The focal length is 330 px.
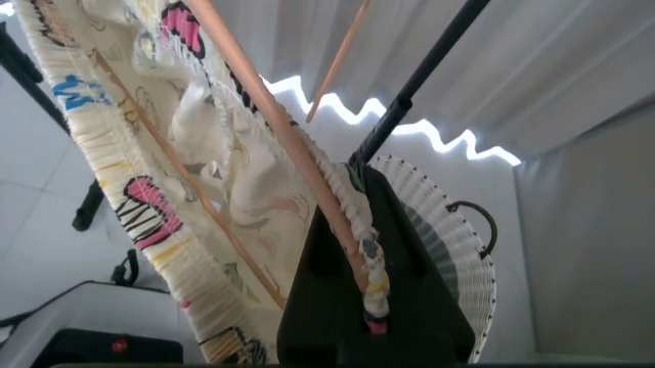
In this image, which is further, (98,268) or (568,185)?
(568,185)

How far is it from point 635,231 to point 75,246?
1.698 m

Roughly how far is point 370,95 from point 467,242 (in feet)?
2.344

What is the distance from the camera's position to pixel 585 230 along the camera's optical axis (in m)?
1.139

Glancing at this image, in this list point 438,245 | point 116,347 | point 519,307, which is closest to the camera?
point 116,347

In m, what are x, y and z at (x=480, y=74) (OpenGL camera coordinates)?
(0.511, 0.358, -1.087)

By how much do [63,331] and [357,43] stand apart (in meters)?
1.091

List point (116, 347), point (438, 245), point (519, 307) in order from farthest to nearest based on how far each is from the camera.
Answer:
point (519, 307) → point (438, 245) → point (116, 347)

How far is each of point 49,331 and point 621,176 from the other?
65.47 inches

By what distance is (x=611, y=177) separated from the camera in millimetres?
1110

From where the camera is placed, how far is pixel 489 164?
56.37 inches

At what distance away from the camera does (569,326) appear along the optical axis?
1.104 metres

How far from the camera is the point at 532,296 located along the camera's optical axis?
1.244 metres

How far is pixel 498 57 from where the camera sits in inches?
39.75

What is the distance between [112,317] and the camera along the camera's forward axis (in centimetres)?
73.1

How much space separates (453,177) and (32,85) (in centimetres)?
134.6

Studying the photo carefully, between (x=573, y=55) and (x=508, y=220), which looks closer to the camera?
(x=573, y=55)

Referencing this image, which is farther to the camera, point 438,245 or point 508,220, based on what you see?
point 508,220

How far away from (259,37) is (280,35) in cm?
7.4

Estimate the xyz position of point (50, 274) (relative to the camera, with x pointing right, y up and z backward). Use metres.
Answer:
(-0.783, -0.263, -0.924)

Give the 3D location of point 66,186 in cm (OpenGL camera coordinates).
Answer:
(-79.8, -1.4, -100.1)

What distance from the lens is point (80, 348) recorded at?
27.71 inches

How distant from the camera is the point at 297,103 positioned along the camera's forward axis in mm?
1283
